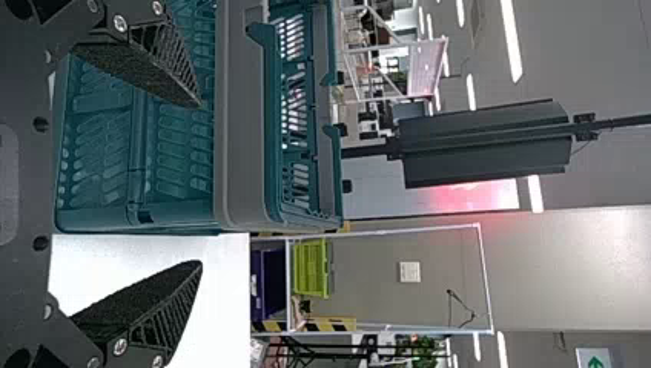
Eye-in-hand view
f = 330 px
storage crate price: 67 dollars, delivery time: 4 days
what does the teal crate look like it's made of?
plastic
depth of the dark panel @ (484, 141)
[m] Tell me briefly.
Approximately 1.45m.
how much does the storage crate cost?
the storage crate costs 67 dollars.
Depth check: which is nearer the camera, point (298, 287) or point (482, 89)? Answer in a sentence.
That would be point (298, 287).
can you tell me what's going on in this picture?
it's a sideways view of an indoor workspace, with black gripper fingers near a teal plastic crate on a white surface and ceiling lights in the background.
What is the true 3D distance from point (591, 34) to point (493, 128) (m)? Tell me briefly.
About 2.32m.
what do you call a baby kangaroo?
a joey
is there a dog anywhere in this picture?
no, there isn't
